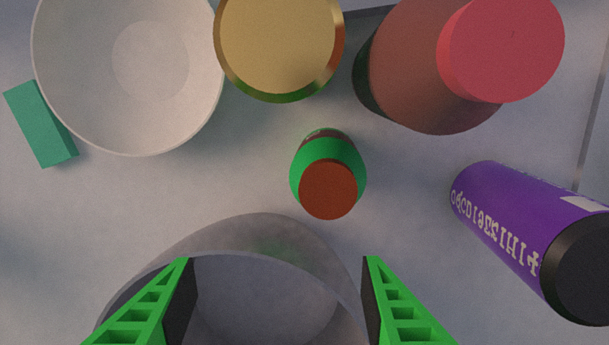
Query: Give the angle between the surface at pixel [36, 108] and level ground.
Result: Roughly 0°
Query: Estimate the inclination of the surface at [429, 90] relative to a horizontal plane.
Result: Roughly 65°
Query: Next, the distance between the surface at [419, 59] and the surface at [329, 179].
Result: Roughly 79 millimeters
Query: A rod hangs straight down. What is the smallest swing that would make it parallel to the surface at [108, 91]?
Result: Roughly 63°
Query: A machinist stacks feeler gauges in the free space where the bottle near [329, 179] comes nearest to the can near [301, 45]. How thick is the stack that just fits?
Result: Roughly 24 millimeters
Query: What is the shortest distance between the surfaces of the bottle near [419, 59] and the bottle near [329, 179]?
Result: Roughly 24 millimeters
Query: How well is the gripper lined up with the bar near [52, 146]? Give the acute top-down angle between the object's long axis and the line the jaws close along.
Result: Roughly 69°
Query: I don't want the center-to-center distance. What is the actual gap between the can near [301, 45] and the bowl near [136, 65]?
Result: Roughly 19 millimeters
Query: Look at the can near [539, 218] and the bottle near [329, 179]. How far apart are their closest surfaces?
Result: Roughly 73 millimeters
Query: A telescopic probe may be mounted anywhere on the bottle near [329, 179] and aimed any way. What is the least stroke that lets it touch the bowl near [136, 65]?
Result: Roughly 61 millimeters
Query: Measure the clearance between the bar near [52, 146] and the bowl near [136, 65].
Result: Roughly 27 millimeters
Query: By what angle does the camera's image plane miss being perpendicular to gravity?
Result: Roughly 12°
